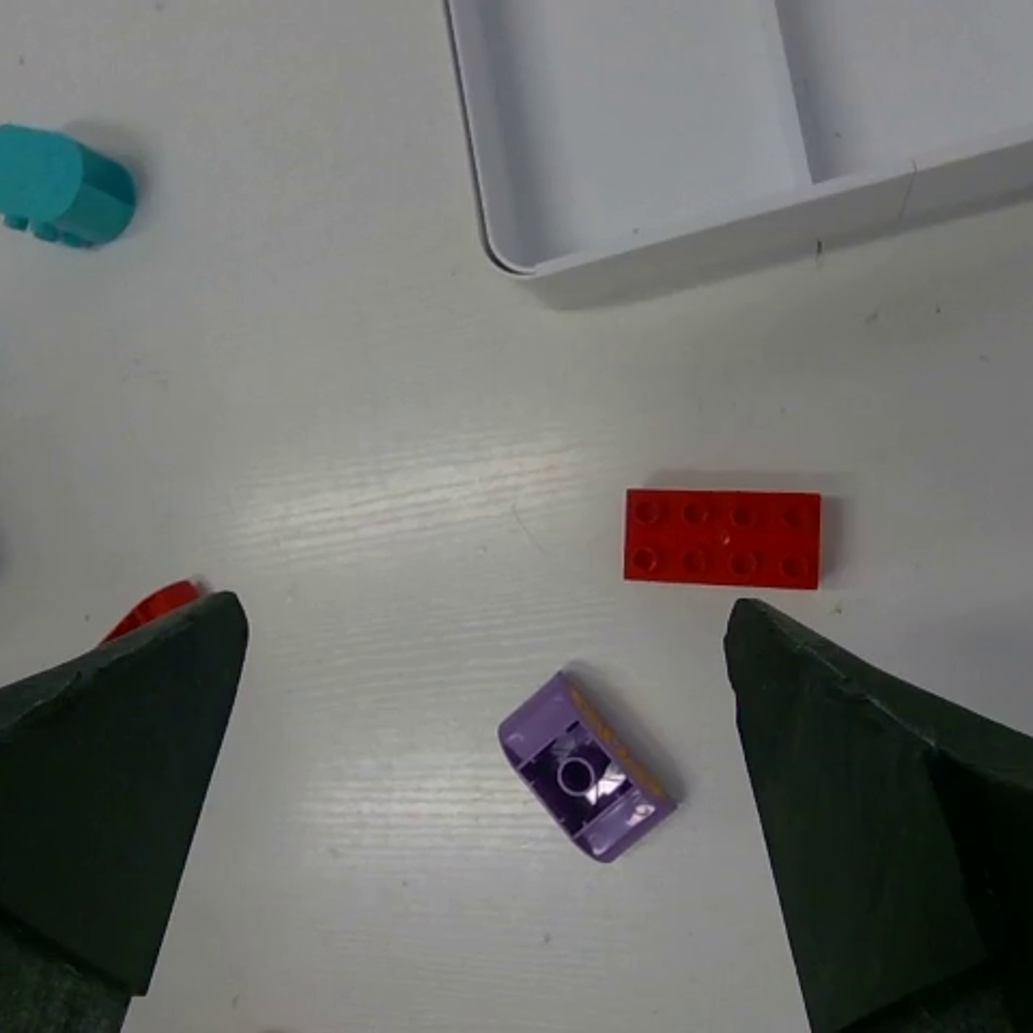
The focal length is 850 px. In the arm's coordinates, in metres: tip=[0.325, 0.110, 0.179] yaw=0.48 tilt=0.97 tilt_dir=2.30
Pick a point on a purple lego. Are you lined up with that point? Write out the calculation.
Purple lego: pixel (607, 801)
Going straight down, the gripper lands at: (648, 587)
Error right in the picture ≈ -0.015 m
Error up in the picture ≈ -0.074 m
Picture right, in the arm's axes = (cos(yaw), sin(yaw)) = (cos(0.48), sin(0.48)) = (0.887, 0.462)
Picture up, in the arm's axes = (-sin(yaw), cos(yaw)) = (-0.462, 0.887)
Move = error right * picture right + error up * picture up = -0.015 * (0.887, 0.462) + (-0.074) * (-0.462, 0.887) = (0.021, -0.073) m
New position = tip + move = (0.325, 0.110) + (0.021, -0.073) = (0.346, 0.037) m
Length of the move = sqrt(0.021^2 + (-0.073)^2) = 0.076 m
Lined up (within 0.02 m)? 0.076 >= 0.02, so no
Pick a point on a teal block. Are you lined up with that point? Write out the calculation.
Teal block: pixel (52, 188)
Going straight down, the gripper lands at: (648, 587)
Error right in the picture ≈ -0.246 m
Error up in the picture ≈ 0.165 m
Picture right, in the arm's axes = (cos(yaw), sin(yaw)) = (cos(0.48), sin(0.48)) = (0.887, 0.462)
Picture up, in the arm's axes = (-sin(yaw), cos(yaw)) = (-0.462, 0.887)
Move = error right * picture right + error up * picture up = -0.246 * (0.887, 0.462) + 0.165 * (-0.462, 0.887) = (-0.294, 0.033) m
New position = tip + move = (0.325, 0.110) + (-0.294, 0.033) = (0.031, 0.143) m
Length of the move = sqrt((-0.294)^2 + 0.033^2) = 0.296 m
Lined up (within 0.02 m)? 0.296 >= 0.02, so no
